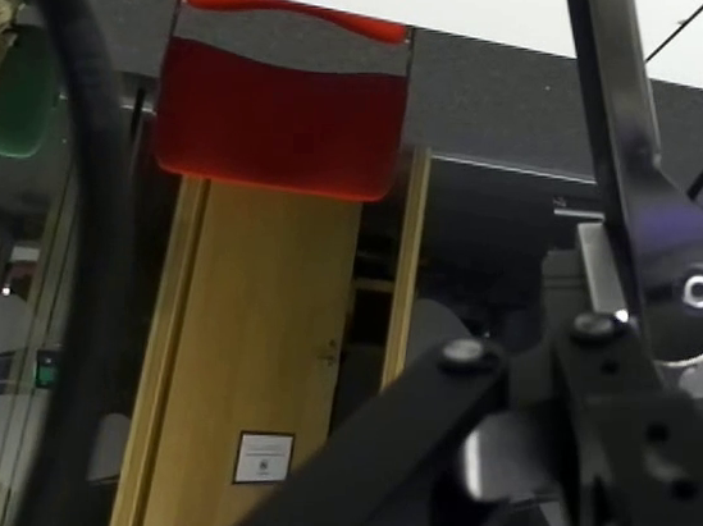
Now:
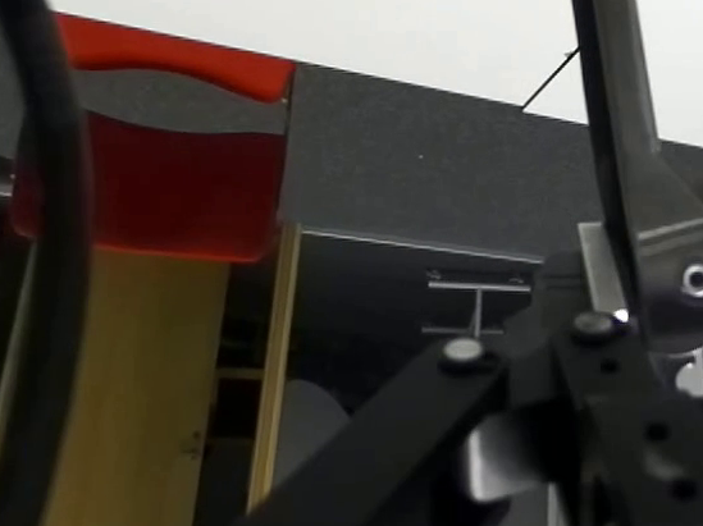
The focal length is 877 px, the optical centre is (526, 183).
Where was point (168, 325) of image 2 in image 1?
[307, 240]
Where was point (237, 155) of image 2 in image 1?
[360, 96]
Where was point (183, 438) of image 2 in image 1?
[321, 345]
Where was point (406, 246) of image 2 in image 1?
[532, 173]
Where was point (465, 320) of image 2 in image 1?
hidden
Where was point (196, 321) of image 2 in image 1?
[333, 237]
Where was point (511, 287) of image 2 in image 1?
hidden
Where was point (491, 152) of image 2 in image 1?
hidden
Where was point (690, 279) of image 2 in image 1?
moved
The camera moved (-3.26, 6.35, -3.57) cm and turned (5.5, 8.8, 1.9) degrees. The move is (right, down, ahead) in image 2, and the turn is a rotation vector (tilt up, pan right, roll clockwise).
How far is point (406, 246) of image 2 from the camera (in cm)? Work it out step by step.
Match in image 1: (532, 173)
Lens distortion: small
Corrected for the turn = (532, 173) rotated by (-5.5, -8.8, -1.9) degrees = (397, 260)
Parallax in y = 260 - 246 = 14 px
Pixels from centre = 260 - 183 = 77 px
Depth = (focal length × move down - pixels from centre × move ahead) / parallax = (877 × 6.35 - 77 × (-3.57)) / 14 = (5568.95 - (-274.89)) / 14 = 5843.84 / 14 = 417.4 cm
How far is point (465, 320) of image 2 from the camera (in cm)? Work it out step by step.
Match in image 1: hidden, so can't triangulate
Estimated depth ≈ 521.1 cm
